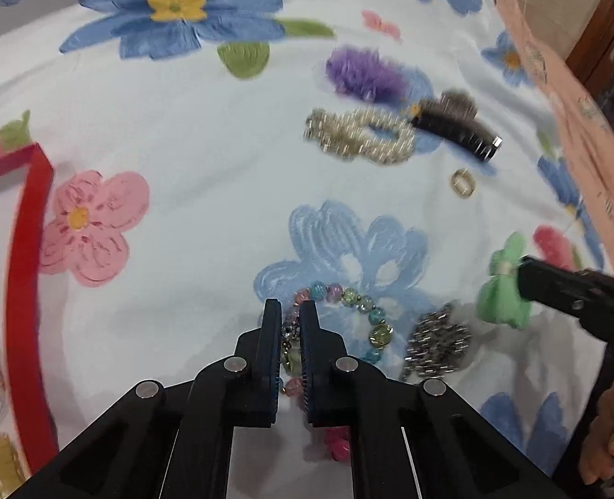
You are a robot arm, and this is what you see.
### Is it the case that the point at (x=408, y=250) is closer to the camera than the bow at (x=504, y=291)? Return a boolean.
false

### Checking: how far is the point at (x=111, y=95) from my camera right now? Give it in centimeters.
roughly 16.0 cm

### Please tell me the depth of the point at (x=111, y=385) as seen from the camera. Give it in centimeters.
roughly 9.8 cm

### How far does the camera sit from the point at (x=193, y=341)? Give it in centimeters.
roughly 11.9 cm

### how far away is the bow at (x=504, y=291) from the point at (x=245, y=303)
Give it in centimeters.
roughly 11.7 cm

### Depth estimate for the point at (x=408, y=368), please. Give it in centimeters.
roughly 13.8 cm

